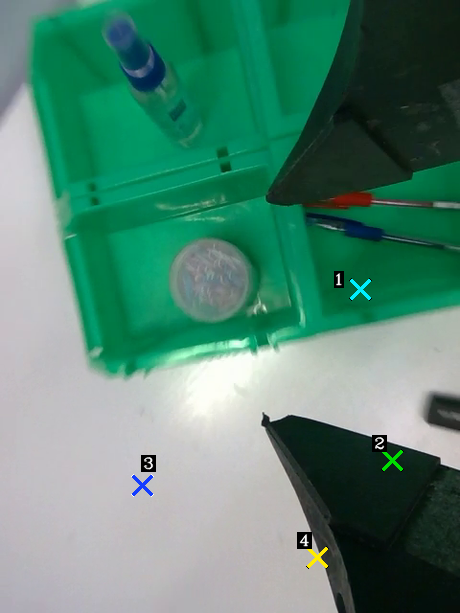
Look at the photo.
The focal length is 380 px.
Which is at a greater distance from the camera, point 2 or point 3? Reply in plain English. Farther: point 3
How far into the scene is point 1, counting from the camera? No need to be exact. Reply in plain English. I'd say 292 millimeters.
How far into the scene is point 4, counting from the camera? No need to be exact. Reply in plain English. It's roughly 313 millimeters from the lens.
